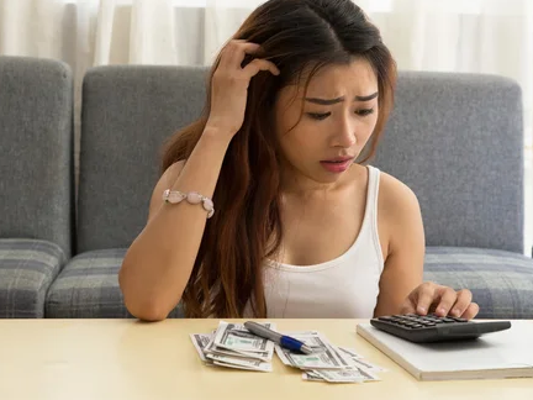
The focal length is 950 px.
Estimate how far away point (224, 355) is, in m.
1.19
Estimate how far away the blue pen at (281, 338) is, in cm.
123.6
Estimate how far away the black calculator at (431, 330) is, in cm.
124.7
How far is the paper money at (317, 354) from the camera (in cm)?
118.1
